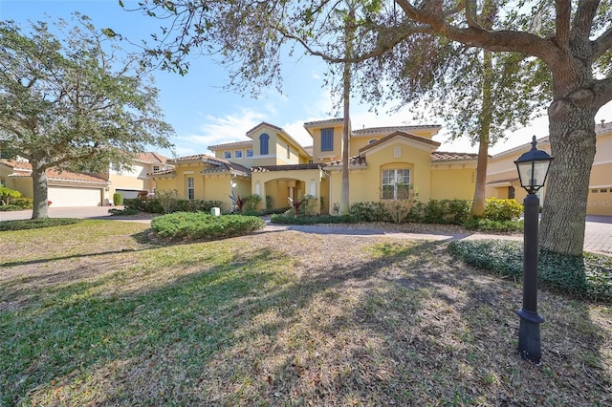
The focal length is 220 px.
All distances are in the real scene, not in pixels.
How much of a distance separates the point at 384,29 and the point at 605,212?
22.3m

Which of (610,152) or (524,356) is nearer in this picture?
(524,356)

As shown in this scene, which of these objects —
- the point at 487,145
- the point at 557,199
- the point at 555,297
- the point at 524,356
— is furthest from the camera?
the point at 487,145

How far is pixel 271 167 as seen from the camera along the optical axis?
1709cm

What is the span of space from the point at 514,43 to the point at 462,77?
2.90 meters

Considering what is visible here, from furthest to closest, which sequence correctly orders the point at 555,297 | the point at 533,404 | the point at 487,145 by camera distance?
the point at 487,145 → the point at 555,297 → the point at 533,404

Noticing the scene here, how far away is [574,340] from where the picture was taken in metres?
2.80

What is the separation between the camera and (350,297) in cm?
382

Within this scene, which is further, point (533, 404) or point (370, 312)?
point (370, 312)

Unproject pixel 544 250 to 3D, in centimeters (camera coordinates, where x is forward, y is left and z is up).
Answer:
(531, -569, -113)

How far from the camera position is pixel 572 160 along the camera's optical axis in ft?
16.6

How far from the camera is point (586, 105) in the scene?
4.95 meters

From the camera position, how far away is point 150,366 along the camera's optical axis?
236cm

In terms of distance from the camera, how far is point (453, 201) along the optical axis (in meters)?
11.2

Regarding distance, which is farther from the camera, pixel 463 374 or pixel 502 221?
pixel 502 221

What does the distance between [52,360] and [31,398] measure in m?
0.55

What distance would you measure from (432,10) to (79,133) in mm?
13352

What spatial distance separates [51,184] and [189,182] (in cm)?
1707

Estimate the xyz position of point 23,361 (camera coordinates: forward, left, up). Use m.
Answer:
(2.43, 3.08, -1.73)

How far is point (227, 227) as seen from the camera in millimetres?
8641

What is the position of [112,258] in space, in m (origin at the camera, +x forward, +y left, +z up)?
(6.20, 5.39, -1.53)

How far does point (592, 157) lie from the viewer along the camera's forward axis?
5.01 meters

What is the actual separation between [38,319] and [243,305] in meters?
2.90
